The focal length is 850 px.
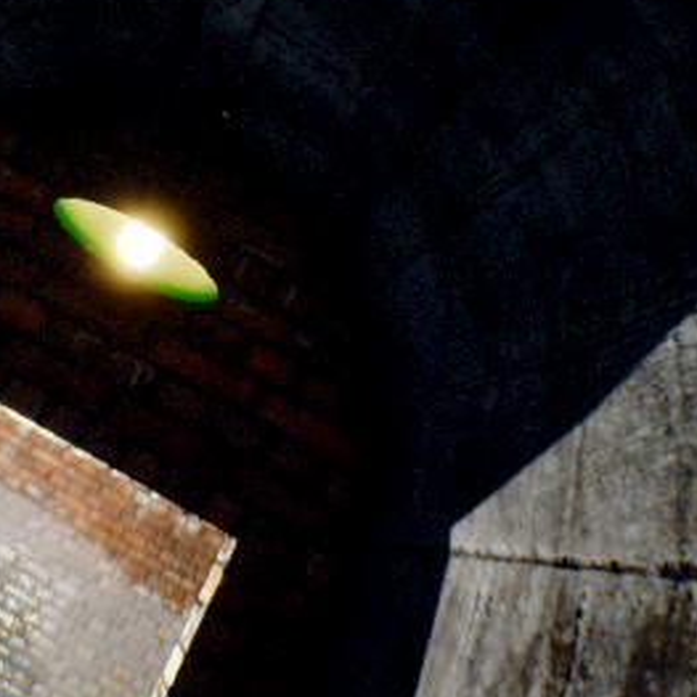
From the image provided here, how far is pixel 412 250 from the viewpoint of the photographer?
2.04 meters

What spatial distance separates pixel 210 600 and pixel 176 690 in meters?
0.20

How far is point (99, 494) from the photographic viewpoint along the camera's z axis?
6.69 meters

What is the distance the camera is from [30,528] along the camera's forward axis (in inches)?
257

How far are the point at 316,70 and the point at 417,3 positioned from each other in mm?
422

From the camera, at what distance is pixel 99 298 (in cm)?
222

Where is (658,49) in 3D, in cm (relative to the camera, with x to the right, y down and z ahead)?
(41, -41, 117)

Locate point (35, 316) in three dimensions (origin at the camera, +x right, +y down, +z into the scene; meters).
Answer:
(-0.83, -0.09, 2.16)

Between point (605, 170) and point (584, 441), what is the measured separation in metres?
0.41

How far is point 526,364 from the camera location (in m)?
1.62

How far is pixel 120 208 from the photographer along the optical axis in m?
1.70

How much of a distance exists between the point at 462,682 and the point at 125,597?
220 inches

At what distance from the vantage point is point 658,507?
3.98 ft

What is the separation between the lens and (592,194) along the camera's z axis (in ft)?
4.52

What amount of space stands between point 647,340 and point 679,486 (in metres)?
0.21

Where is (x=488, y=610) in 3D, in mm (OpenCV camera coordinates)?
(207, 402, 1558)

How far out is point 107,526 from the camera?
263 inches

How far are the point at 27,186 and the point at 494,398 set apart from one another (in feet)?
4.42
